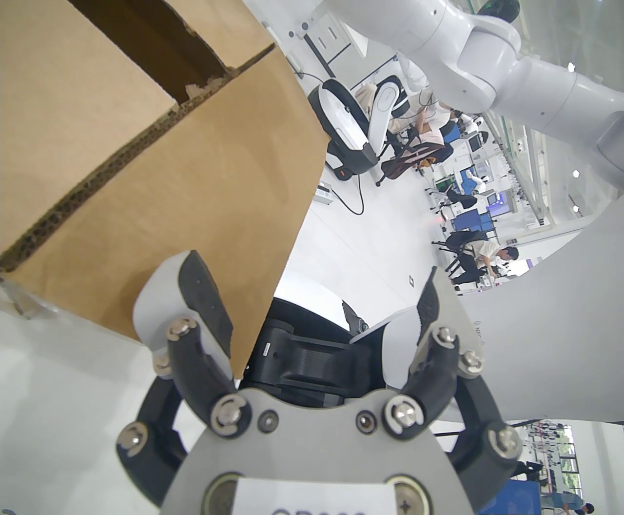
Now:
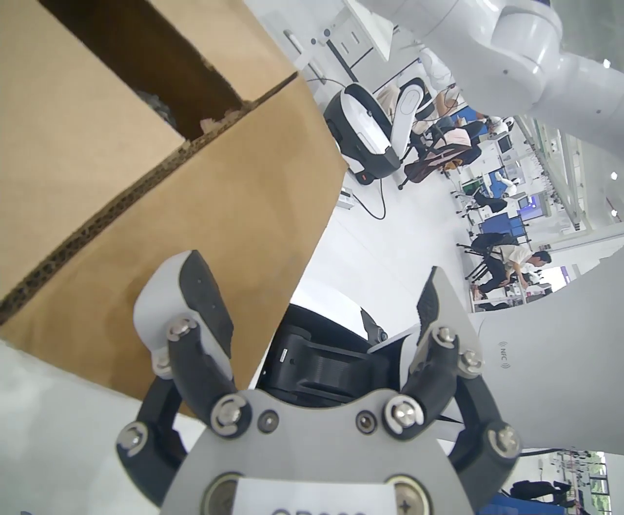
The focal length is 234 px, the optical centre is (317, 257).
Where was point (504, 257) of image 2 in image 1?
[475, 253]
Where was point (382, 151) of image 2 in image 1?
[360, 147]
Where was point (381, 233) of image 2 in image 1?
[360, 228]
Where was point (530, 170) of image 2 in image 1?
[498, 169]
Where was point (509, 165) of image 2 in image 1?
[479, 164]
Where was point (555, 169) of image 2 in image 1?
[521, 168]
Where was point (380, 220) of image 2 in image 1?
[359, 215]
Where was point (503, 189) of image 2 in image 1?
[474, 186]
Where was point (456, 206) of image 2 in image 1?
[429, 203]
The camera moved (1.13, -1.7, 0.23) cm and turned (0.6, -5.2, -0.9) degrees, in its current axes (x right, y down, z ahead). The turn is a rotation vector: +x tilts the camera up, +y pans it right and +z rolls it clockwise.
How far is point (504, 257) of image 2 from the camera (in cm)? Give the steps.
In image 1: (475, 253)
Lens distortion: small
Without the rotation = (475, 253) rotated by (-0.6, 5.2, 0.9) degrees = (508, 258)
Parallax in x = 508 - 504 = 4 px, too small to triangulate
Estimated depth ≈ 329.2 cm
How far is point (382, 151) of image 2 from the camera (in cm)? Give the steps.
In image 1: (360, 147)
Lens distortion: small
Without the rotation = (360, 147) rotated by (-0.6, 5.2, 0.9) degrees = (384, 149)
Parallax in x = 384 - 382 = 2 px, too small to triangulate
Estimated depth ≈ 169.1 cm
